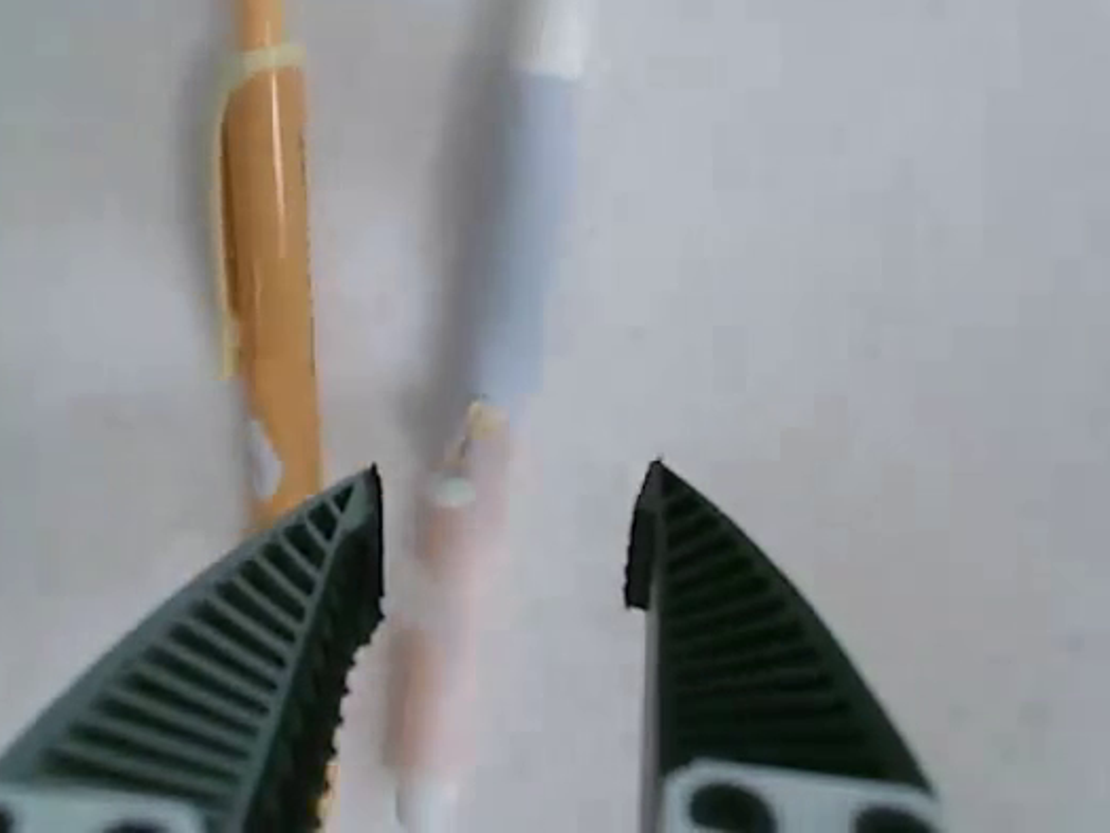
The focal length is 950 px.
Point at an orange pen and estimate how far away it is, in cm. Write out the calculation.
Position in the image: (269, 242)
Edge pixels: (212, 250), (309, 245)
Span in pixels = sqrt((309 - 212)^2 + (250 - 245)^2) = 97 px
Physical span: about 1.6 cm
Distance = focal length * physical span / span in pixels = 950 * 1.6 / 97 = 15.7 cm
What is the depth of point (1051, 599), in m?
0.18
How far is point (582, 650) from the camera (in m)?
0.17
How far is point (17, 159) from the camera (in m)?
0.15
